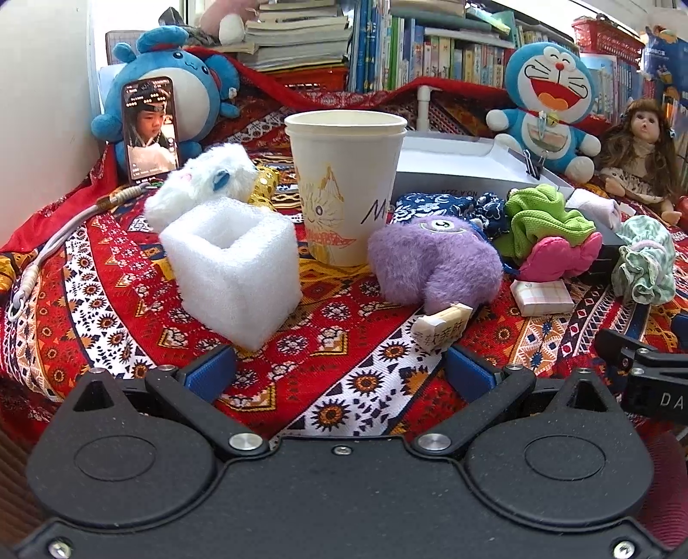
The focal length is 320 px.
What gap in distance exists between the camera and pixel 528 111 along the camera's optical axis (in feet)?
1.42

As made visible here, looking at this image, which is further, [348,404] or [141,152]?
[141,152]

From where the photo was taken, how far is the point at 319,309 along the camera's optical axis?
0.18 meters

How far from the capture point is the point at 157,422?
5.9 centimetres

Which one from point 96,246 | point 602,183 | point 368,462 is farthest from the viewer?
point 602,183

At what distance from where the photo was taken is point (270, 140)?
0.54 meters

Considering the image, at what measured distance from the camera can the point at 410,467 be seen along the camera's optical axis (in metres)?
0.05

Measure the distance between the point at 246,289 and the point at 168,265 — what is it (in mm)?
117

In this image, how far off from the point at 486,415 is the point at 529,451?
0.056 feet

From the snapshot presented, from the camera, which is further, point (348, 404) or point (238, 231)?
point (238, 231)

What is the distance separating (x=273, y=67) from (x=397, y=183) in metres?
0.39

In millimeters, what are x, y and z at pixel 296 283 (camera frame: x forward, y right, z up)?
(172, -24, -7)

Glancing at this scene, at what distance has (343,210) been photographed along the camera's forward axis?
193mm

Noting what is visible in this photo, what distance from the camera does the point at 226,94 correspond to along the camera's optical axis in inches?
19.25

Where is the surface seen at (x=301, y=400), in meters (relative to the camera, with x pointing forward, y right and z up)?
(0.134, -0.018, -0.058)

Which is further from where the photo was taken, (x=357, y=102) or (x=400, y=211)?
(x=357, y=102)

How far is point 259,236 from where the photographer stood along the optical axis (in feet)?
0.47

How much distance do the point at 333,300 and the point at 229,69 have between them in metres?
0.49

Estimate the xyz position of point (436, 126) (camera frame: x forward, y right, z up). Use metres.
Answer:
(0.585, 0.191, 0.293)

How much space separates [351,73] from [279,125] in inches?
6.80

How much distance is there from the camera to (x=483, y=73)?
0.54 m

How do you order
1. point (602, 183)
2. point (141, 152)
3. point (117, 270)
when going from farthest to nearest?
point (602, 183) → point (141, 152) → point (117, 270)

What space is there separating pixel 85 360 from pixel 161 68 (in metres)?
0.44
